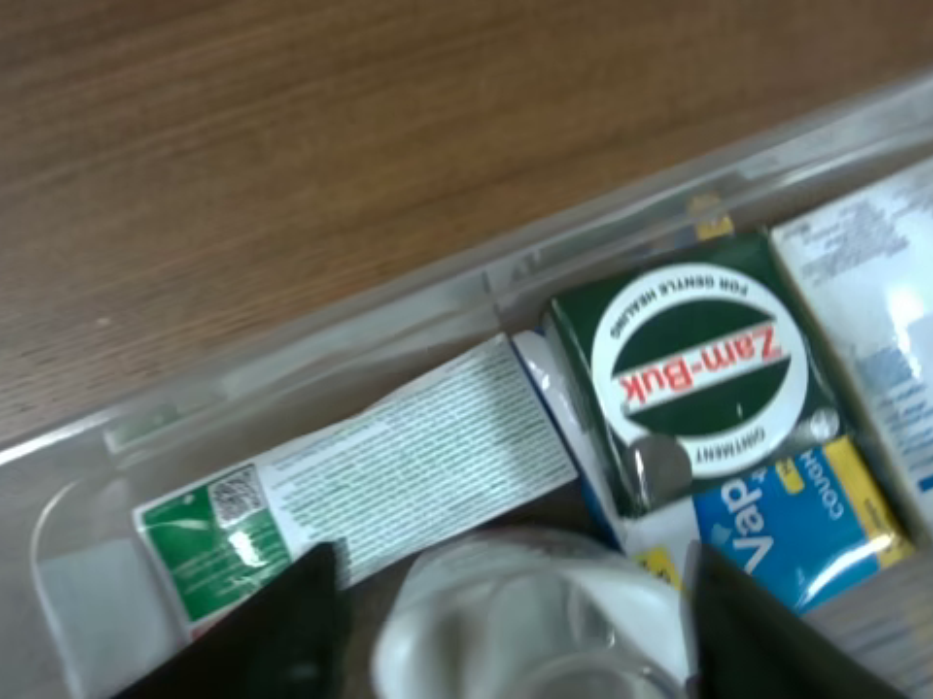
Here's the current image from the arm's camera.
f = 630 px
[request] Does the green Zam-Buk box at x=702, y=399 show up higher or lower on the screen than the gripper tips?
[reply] In the photo, the green Zam-Buk box at x=702, y=399 appears higher than the gripper tips.
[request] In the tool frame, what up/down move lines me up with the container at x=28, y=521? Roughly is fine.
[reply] Move the gripper 3 in down.
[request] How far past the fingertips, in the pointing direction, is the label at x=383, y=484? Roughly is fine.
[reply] Close to 3 in.
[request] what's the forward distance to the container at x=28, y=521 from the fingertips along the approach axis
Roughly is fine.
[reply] The container at x=28, y=521 is 4 in ahead.
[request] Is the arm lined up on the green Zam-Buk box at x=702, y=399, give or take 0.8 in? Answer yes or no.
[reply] No.
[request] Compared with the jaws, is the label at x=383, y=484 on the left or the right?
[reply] Left, judging by the image.
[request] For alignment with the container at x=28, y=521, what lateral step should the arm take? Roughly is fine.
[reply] That's 6 in left.
